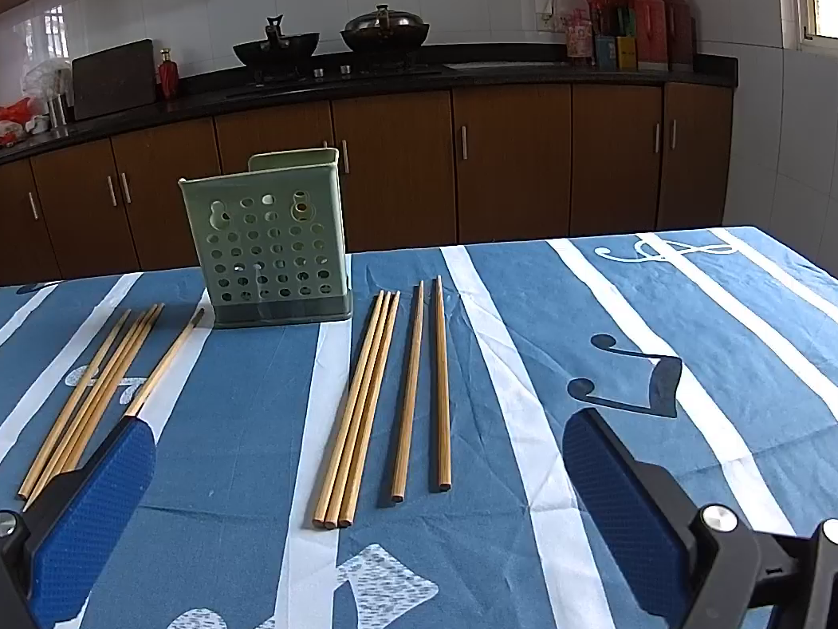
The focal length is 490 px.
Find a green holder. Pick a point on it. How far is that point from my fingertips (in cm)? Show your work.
Where the fingertips would meet: at (364, 412), depth ≈ 12.9 cm
Green holder: at (270, 257), depth ≈ 40.4 cm
Forward = object depth - fingertip depth = 40.4 - 12.9 = 27.5 cm
Right of the fingertips ≈ -7.6 cm
Down from the fingertips ≈ -5.2 cm
Distance = √(forward² + right² + down²) = √(27.5² + (-7.6)² + (-5.2)²) = 29.0 cm
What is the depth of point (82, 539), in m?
0.071
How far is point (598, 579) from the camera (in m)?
0.182
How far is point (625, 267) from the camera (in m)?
0.470
